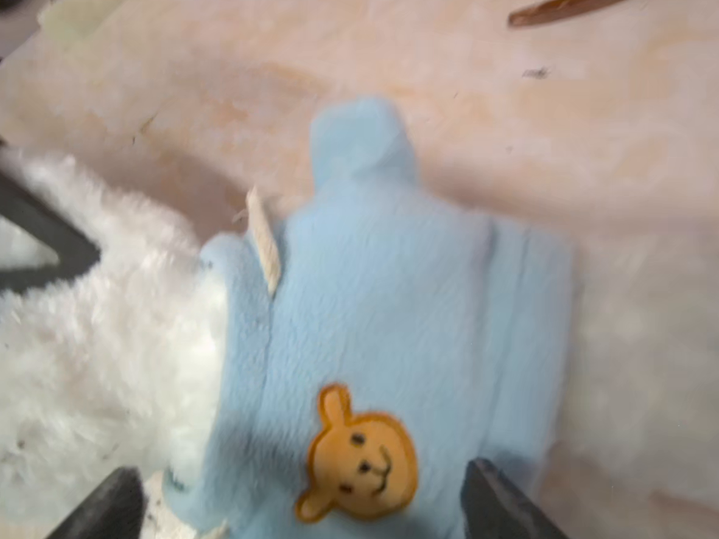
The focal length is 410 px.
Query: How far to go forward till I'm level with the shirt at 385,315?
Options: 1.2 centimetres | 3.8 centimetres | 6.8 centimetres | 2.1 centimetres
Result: 3.8 centimetres
